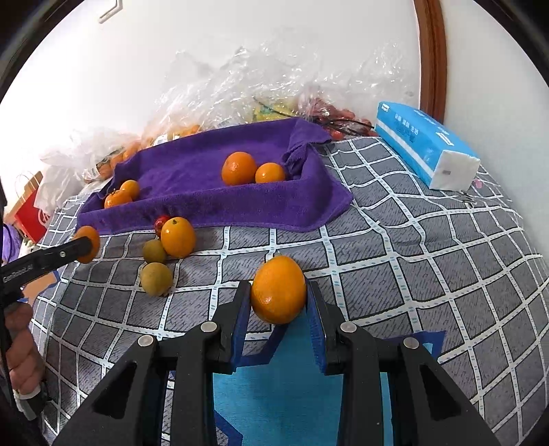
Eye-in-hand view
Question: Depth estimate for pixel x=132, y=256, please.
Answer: I'd estimate 18.4 cm.

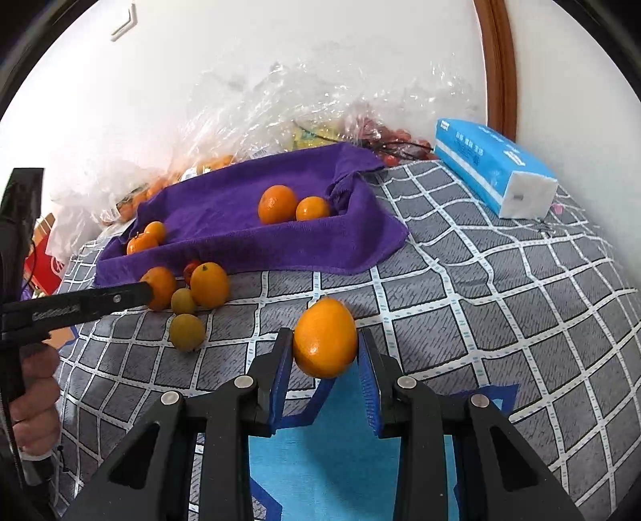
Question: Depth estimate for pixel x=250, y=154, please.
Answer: I'd estimate 35.2 cm.

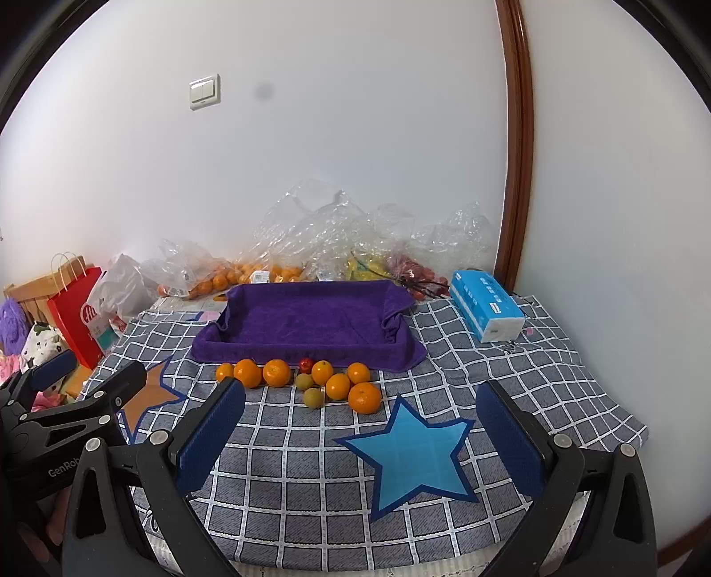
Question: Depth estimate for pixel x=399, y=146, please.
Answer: I'd estimate 57.4 cm.

